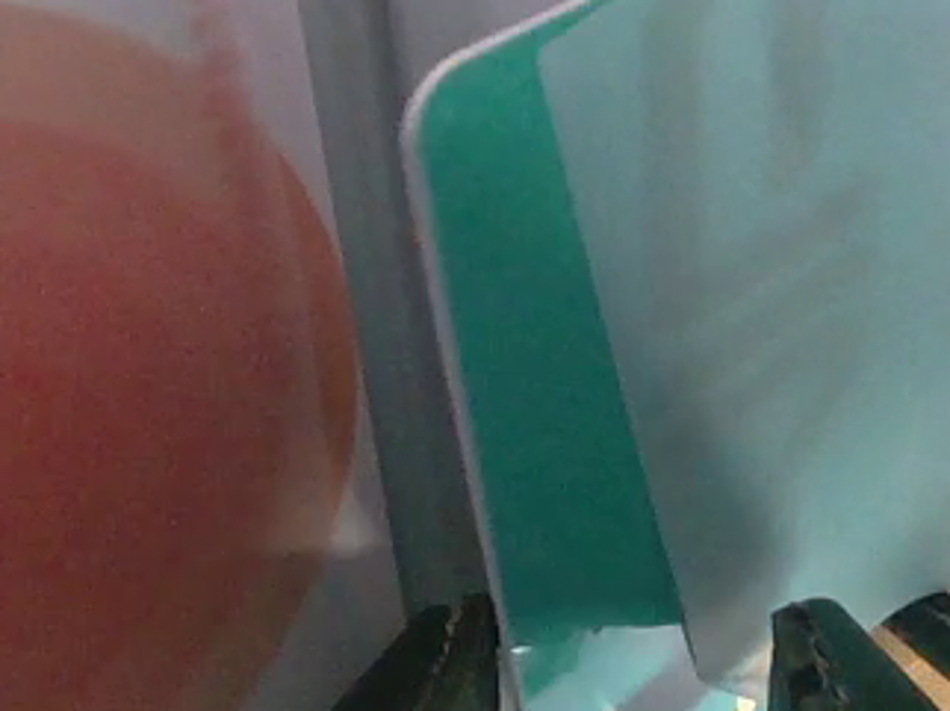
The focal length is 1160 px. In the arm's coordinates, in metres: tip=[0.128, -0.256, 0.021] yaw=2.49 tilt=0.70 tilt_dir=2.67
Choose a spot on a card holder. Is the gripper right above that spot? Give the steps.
Card holder: pixel (615, 113)
Where the gripper would land: (579, 635)
Error right in the picture: about 0.003 m
Error up in the picture: about 0.046 m
Picture right, in the arm's axes = (cos(yaw), sin(yaw)) = (cos(2.49), sin(2.49)) = (-0.795, 0.606)
Picture up, in the arm's axes = (-sin(yaw), cos(yaw)) = (-0.606, -0.795)
Move = error right * picture right + error up * picture up = 0.003 * (-0.795, 0.606) + 0.046 * (-0.606, -0.795) = (-0.030, -0.035) m
New position = tip + move = (0.128, -0.256) + (-0.030, -0.035) = (0.098, -0.291) m
Length of the move = sqrt((-0.030)^2 + (-0.035)^2) = 0.046 m
Lined up (within 0.02 m)? 0.046 >= 0.02, so no
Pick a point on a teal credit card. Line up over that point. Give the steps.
Teal credit card: pixel (727, 190)
Where the gripper would land: (579, 635)
Error right in the picture: about 0.014 m
Error up in the picture: about 0.038 m
Picture right, in the arm's axes = (cos(yaw), sin(yaw)) = (cos(2.49), sin(2.49)) = (-0.795, 0.606)
Picture up, in the arm's axes = (-sin(yaw), cos(yaw)) = (-0.606, -0.795)
Move = error right * picture right + error up * picture up = 0.014 * (-0.795, 0.606) + 0.038 * (-0.606, -0.795) = (-0.034, -0.022) m
New position = tip + move = (0.128, -0.256) + (-0.034, -0.022) = (0.094, -0.278) m
Length of the move = sqrt((-0.034)^2 + (-0.022)^2) = 0.040 m
Lined up before moving (within 0.02 m)? 0.040 >= 0.02, so no
